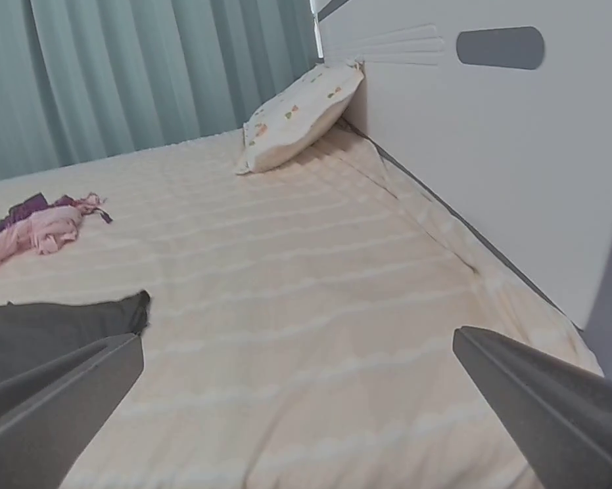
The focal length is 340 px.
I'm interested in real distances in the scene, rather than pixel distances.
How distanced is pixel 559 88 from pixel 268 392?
1.238ft

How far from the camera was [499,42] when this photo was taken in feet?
0.913

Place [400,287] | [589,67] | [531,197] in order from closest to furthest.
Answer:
[589,67]
[531,197]
[400,287]

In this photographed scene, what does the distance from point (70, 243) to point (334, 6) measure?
1.042m

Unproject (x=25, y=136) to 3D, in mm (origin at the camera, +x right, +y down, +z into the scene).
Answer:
(-1703, -570, 1602)

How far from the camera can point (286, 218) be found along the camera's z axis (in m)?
0.641

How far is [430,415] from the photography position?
0.277 metres

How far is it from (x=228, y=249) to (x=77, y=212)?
0.504 meters

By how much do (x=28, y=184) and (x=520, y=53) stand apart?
1.758 m

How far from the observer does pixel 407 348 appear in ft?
1.127

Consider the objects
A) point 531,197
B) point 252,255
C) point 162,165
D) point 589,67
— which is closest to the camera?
point 589,67

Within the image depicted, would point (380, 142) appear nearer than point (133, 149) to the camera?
Yes

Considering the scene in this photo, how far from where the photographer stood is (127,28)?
1.426m

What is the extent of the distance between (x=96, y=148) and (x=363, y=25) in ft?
5.651

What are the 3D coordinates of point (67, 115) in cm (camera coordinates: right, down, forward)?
(-138.9, -68.7, 160.4)

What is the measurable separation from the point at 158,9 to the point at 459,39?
171.7 cm

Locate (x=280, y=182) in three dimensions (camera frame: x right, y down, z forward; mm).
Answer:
(-62, -149, 811)

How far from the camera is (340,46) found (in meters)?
0.964

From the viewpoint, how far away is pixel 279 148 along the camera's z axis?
33.91 inches

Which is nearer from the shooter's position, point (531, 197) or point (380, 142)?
point (531, 197)

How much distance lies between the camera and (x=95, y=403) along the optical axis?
0.073 m

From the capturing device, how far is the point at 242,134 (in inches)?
53.05
